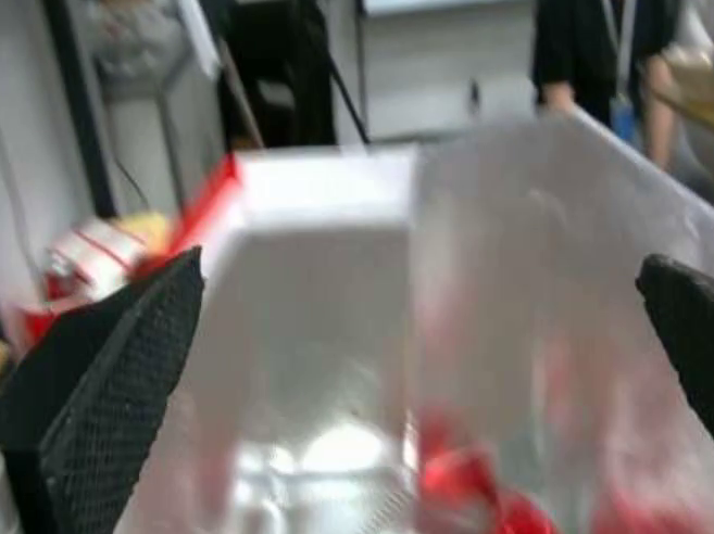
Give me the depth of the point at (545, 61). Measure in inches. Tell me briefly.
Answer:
Around 64.7 in.
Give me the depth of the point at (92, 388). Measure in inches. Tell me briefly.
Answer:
Around 3.1 in.
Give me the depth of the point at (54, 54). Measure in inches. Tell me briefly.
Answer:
Around 42.7 in.
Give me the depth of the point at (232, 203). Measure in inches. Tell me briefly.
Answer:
Around 11.2 in.
